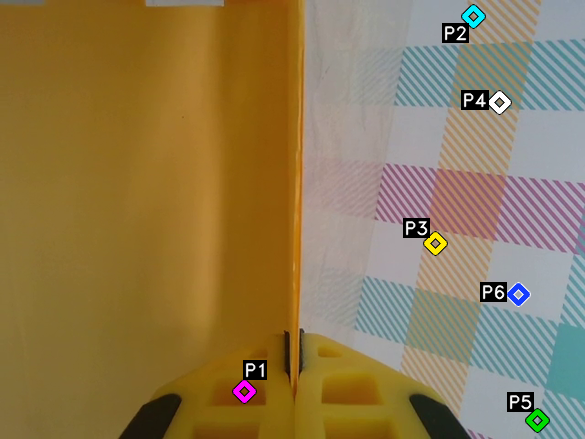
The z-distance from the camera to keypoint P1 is 0.07 metres.
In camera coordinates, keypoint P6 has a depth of 0.47 metres.
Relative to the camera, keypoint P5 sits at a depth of 0.46 metres.
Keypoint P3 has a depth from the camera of 0.51 metres.
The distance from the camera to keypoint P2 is 0.49 metres.
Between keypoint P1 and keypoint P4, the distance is 0.53 metres.
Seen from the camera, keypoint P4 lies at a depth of 0.48 metres.
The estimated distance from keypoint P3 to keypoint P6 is 0.12 metres.
